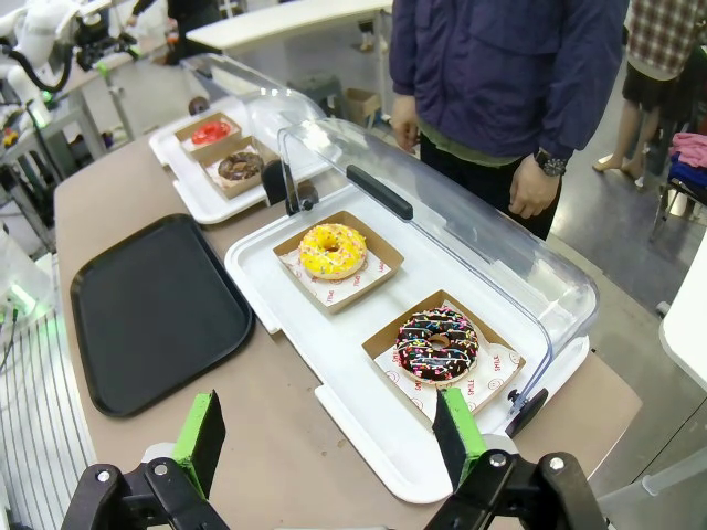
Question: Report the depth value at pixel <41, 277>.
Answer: 71.2 cm

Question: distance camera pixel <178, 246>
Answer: 67.6 cm

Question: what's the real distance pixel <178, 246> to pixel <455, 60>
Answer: 56.2 cm

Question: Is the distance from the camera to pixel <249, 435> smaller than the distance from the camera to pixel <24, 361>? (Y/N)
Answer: Y

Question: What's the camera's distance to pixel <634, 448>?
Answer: 101.0 cm

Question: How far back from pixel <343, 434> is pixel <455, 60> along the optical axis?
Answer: 12.0 cm

